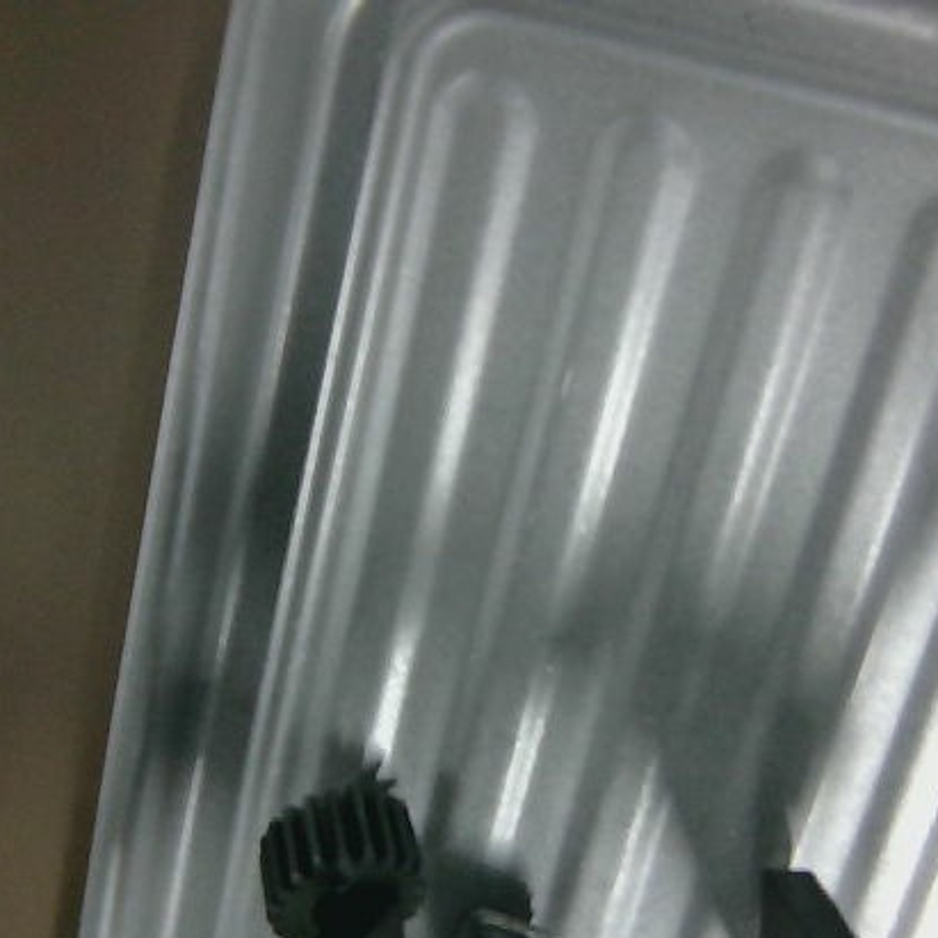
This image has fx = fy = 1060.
Prompt: is the shiny ribbed metal tray at pixel (754, 512) on the left or right of the robot's hand in this shot?
a) left
b) right
Response: b

Prompt: Which vertical image direction gets the gripper lined up with the shiny ribbed metal tray at pixel (754, 512)?
a) up
b) down
Response: a

